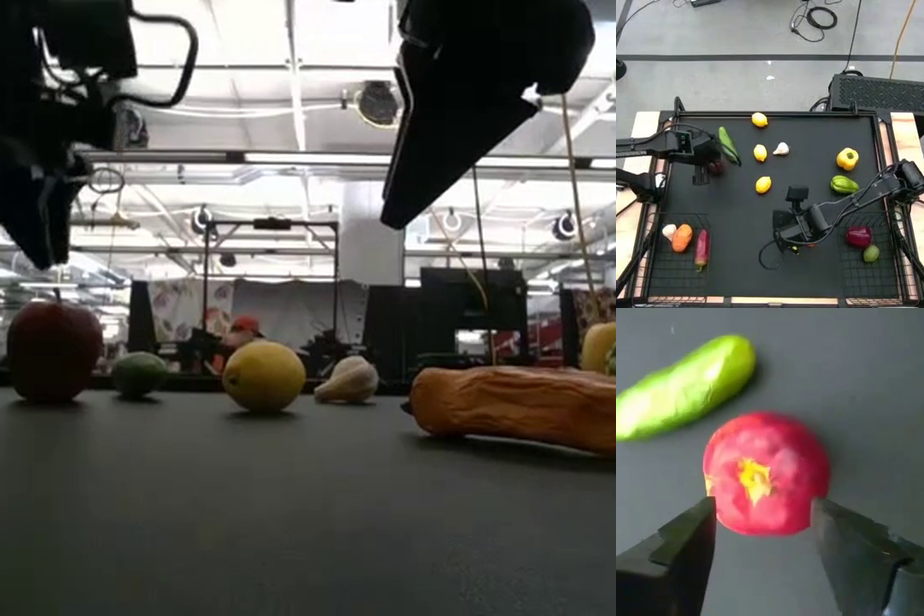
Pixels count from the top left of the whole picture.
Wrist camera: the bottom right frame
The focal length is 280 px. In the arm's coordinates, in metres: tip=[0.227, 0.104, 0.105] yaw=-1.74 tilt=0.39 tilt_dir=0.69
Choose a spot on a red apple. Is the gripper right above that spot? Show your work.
Red apple: at (764, 475)
Spot straight below the gripper: (781, 495)
Error right in the picture ≈ -0.009 m
Error up in the picture ≈ 0.010 m
Picture right, in the arm's axes = (cos(yaw), sin(yaw)) = (cos(-1.74), sin(-1.74)) = (-0.168, -0.986)
Picture up, in the arm's axes = (-sin(yaw), cos(yaw)) = (0.986, -0.168)
Move = error right · picture right + error up · picture up = -0.009 · (-0.168, -0.986) + 0.010 · (0.986, -0.168) = (0.011, 0.007) m
Goal = tip + move = (0.227, 0.104) + (0.011, 0.007) = (0.238, 0.111) m
Length of the move = √(0.011² + 0.007²) = 0.013 m
Lined up (within 0.02 m)? 0.013 < 0.02, so yes
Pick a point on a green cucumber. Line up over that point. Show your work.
Green cucumber: at (671, 389)
Spot straight below the gripper: (781, 495)
Error right in the picture ≈ -0.085 m
Error up in the picture ≈ 0.064 m
Picture right, in the arm's axes = (cos(yaw), sin(yaw)) = (cos(-1.74), sin(-1.74)) = (-0.168, -0.986)
Picture up, in the arm's axes = (-sin(yaw), cos(yaw)) = (0.986, -0.168)
Move = error right · picture right + error up · picture up = -0.085 · (-0.168, -0.986) + 0.064 · (0.986, -0.168) = (0.077, 0.073) m
Goal = tip + move = (0.227, 0.104) + (0.077, 0.073) = (0.304, 0.177) m
Length of the move = √(0.077² + 0.073²) = 0.106 m
Lined up before the move (within 0.02 m)? 0.106 ≥ 0.02, so no
